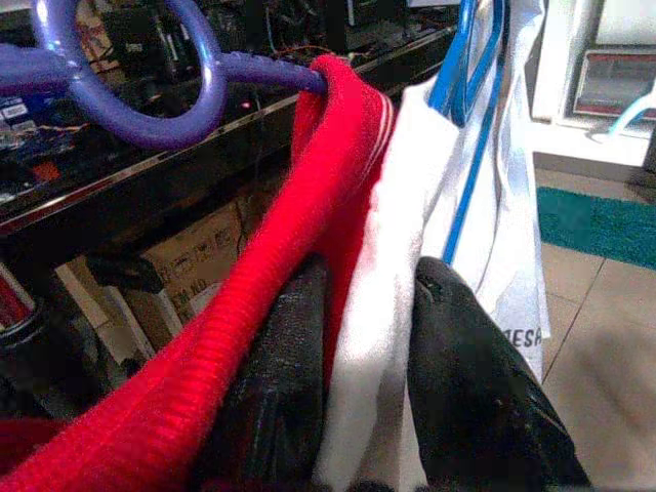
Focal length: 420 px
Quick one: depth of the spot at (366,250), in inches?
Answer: 3.3 in.
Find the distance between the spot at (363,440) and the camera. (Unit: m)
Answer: 0.075 m.
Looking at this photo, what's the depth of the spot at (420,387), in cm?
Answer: 7.3 cm.
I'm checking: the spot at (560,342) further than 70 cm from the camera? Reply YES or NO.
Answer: YES.
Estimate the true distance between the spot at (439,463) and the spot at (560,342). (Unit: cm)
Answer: 105.4 cm.
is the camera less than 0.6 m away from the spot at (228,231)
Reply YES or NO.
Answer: NO.
